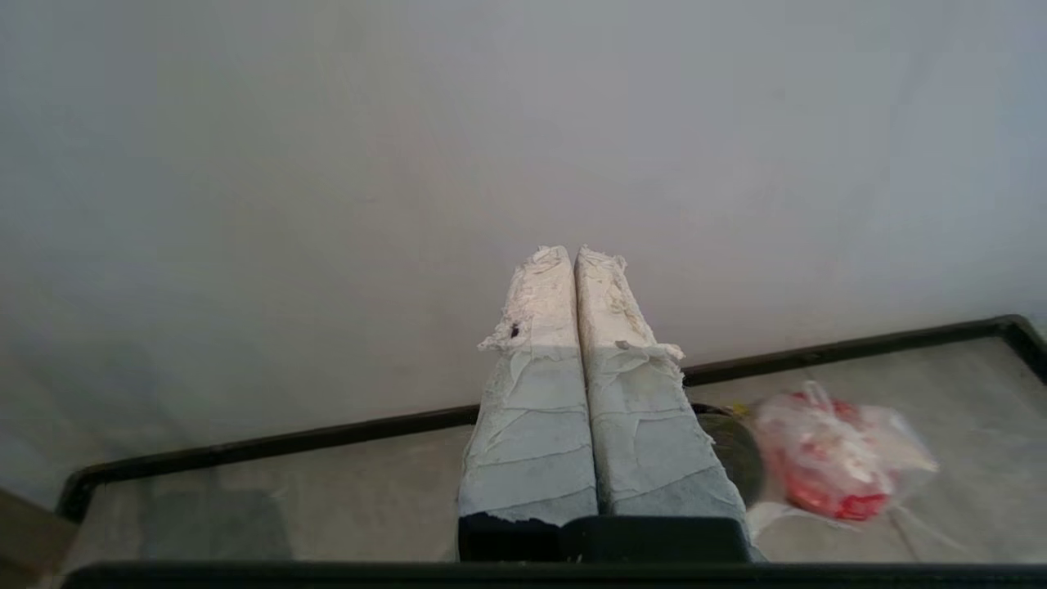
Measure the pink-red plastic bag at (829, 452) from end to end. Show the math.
Actual size ~ 18.9 cm
Edge pixels: (784, 482), (893, 410)
Size in the image = sqrt((893 - 784)**2 + (482 - 410)**2) = 131 px
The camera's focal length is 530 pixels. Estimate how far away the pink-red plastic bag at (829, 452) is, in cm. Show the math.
Distance from the camera = focal length * actual size / size in the image = 530 * 18.9 / 131 = 76.5 cm
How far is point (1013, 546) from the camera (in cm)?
70.5
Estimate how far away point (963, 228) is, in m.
0.721
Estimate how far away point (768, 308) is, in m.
0.794
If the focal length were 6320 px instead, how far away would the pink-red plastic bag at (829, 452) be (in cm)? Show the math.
Distance from the camera = focal length * actual size / size in the image = 6320 * 18.9 / 131 = 911.8 cm
